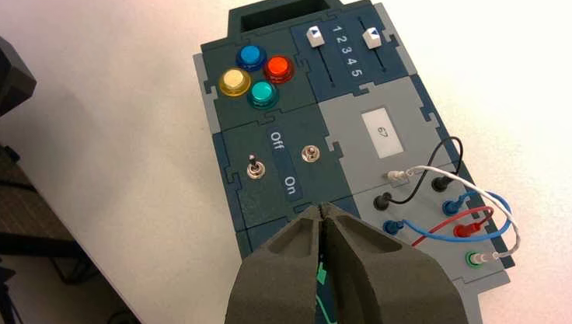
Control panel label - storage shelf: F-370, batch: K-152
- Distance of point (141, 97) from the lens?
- 17.4 in
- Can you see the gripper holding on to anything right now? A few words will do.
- Nothing clearly visible
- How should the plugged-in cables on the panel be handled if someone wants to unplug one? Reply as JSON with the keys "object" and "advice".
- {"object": "plugged-in cable", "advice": "Grip it by the plug and pull gently straight out, rather than tugging on the wire."}
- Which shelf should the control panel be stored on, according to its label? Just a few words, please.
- Shelf F-370
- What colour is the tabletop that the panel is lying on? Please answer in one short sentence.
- The tabletop is a pale, slightly pinkish white.
